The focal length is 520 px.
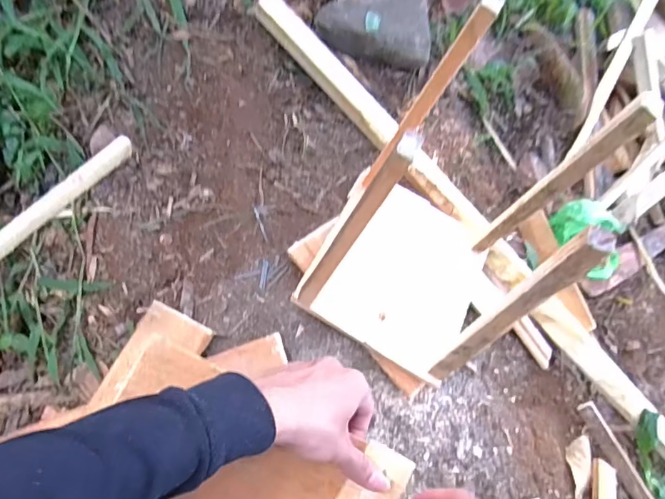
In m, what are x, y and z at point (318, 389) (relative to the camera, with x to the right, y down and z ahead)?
(-0.011, 0.104, 0.375)

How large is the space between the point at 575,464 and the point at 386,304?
0.367 m

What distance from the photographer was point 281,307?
26.92 inches

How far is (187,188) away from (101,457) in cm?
54.1

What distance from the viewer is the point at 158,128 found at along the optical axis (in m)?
0.765

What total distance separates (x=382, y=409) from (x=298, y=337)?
14.0cm

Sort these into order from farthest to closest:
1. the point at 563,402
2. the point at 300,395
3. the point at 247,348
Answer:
the point at 563,402, the point at 247,348, the point at 300,395

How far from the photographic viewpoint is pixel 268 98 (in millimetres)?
787

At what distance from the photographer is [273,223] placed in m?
0.732

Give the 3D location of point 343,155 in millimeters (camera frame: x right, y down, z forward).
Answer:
(13, -137, 788)

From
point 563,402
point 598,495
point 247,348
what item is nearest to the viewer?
point 247,348

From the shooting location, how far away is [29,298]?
2.365 ft

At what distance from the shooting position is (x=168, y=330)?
65.4 centimetres

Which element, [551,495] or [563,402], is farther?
[563,402]

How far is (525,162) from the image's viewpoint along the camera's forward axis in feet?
3.271

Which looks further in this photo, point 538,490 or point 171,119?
point 171,119

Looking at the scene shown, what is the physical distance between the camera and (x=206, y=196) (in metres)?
0.740

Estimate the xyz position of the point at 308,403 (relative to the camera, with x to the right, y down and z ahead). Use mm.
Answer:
(-17, 109, 355)

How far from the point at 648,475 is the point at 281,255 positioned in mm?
622

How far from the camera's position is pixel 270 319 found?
2.217ft

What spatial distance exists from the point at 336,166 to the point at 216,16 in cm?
28.6

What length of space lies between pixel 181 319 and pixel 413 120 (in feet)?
1.238

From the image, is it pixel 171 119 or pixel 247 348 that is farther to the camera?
pixel 171 119
